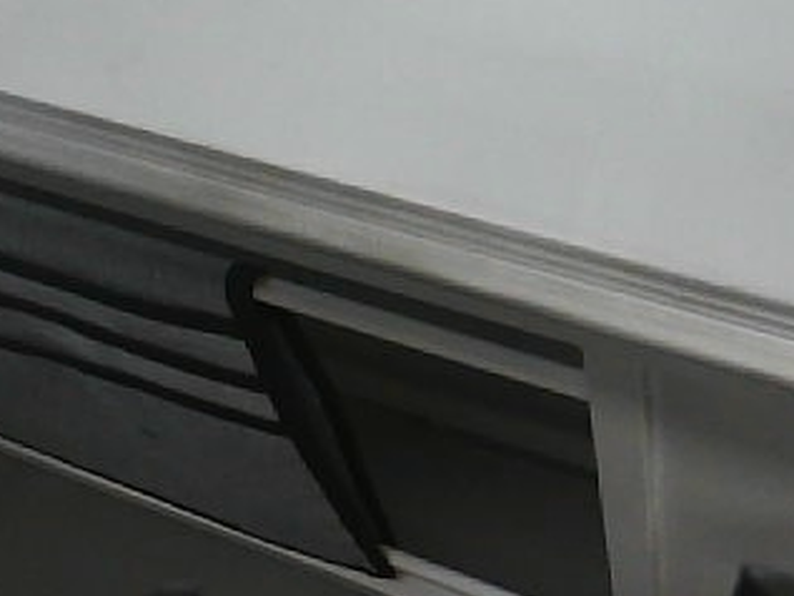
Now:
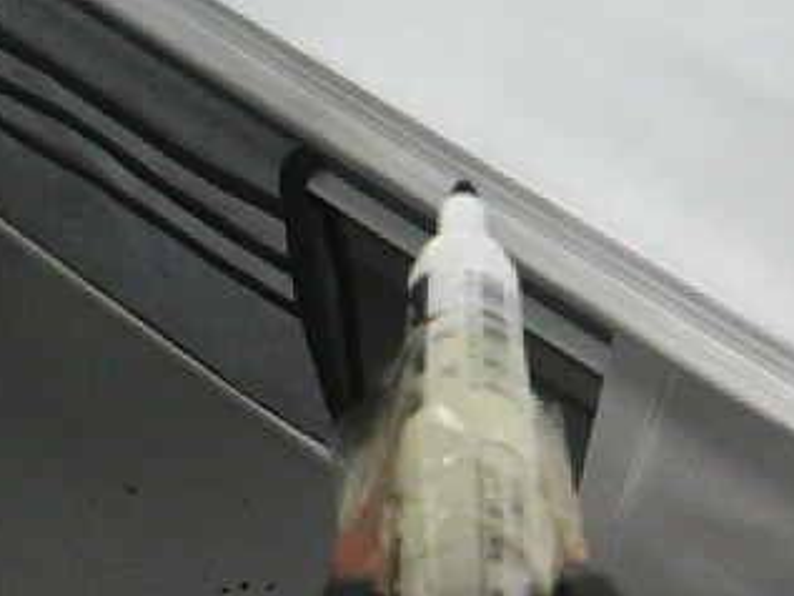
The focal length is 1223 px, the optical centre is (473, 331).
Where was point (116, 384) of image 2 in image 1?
[151, 578]
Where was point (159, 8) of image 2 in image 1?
[49, 145]
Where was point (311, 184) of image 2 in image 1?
[257, 292]
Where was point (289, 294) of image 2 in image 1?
[271, 415]
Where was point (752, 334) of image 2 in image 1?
[697, 293]
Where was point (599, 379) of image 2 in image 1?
[585, 404]
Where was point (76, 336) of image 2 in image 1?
[102, 541]
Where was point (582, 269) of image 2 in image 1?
[514, 277]
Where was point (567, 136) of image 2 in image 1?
[463, 149]
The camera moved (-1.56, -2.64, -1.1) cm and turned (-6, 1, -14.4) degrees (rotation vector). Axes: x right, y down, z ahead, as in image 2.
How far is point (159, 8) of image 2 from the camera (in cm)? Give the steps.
Same point in image 1: (49, 145)
Lens distortion: small
Corrected for the turn = (49, 145) rotated by (6, -1, 14.4) degrees = (92, -96)
Parallax in y = -96 − 8 = -104 px
Pixels from centre = -96 − 331 = -427 px
Depth = (focal length × move down − pixels from centre × move ahead) / parallax = (1223 × (-2.64) − (-427) × (-1.1)) / (-104) = (-3228.72 − 469.7) / (-104) = -3698.42 / (-104) = 35.6 cm
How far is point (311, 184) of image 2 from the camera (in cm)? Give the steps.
Same point in image 1: (257, 292)
Lens distortion: small
Corrected for the turn = (257, 292) rotated by (6, -1, 14.4) degrees = (265, 108)
Parallax in y = 108 − 184 = -76 px
Pixels from centre = 108 − 331 = -223 px
Depth = (focal length × move down − pixels from centre × move ahead) / parallax = (1223 × (-2.64) − (-223) × (-1.1)) / (-76) = (-3228.72 − 245.3) / (-76) = -3474.02 / (-76) = 45.7 cm
